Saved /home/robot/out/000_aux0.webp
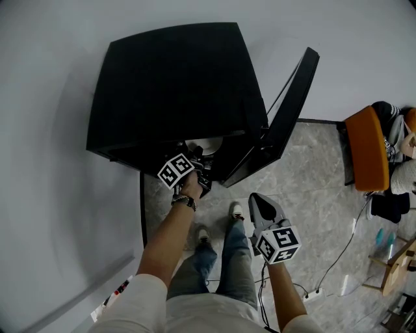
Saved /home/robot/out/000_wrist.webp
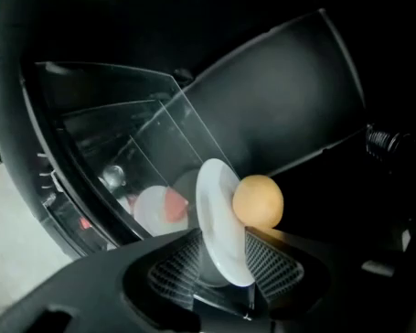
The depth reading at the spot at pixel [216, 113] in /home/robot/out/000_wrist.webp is 285 millimeters.
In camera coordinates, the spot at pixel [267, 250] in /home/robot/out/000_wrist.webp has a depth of 68 millimeters.
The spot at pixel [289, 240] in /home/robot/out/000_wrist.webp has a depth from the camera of 64 millimeters.
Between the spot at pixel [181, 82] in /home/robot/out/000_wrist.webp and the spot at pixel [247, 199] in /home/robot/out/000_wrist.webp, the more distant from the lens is the spot at pixel [181, 82] in /home/robot/out/000_wrist.webp.
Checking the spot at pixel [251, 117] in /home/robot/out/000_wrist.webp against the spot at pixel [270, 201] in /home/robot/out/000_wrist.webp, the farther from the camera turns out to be the spot at pixel [251, 117] in /home/robot/out/000_wrist.webp.
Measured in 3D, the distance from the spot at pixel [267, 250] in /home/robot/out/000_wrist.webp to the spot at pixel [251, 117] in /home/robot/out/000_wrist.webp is 255 millimeters.
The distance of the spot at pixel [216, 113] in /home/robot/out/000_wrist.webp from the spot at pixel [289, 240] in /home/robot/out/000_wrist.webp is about 273 millimeters.
